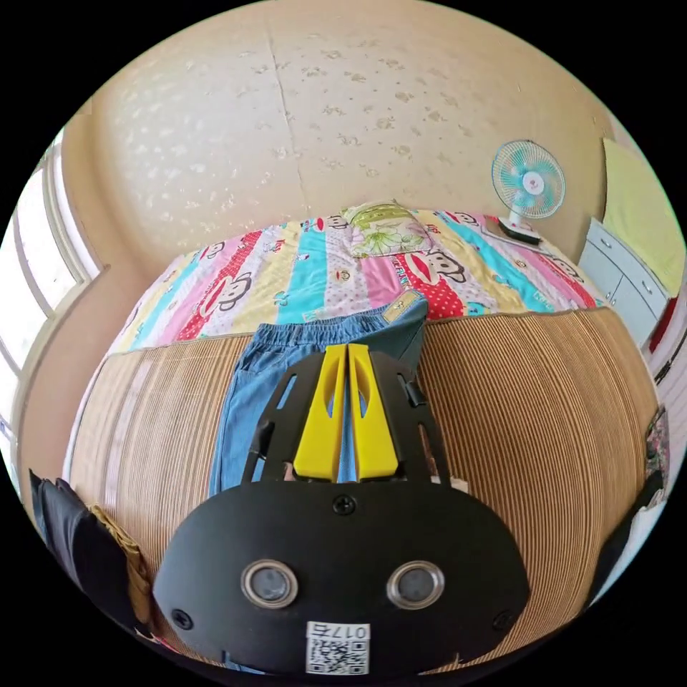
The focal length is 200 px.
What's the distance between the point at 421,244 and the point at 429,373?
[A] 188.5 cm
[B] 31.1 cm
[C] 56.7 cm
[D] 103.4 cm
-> [C]
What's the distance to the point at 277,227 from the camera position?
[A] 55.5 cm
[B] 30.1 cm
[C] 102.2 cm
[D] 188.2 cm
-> [C]
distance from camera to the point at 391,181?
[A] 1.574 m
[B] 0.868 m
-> [B]
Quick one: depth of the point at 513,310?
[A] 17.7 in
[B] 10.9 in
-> [A]
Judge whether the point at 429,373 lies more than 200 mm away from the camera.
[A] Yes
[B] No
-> [A]
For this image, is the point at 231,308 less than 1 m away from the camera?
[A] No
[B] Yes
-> [B]
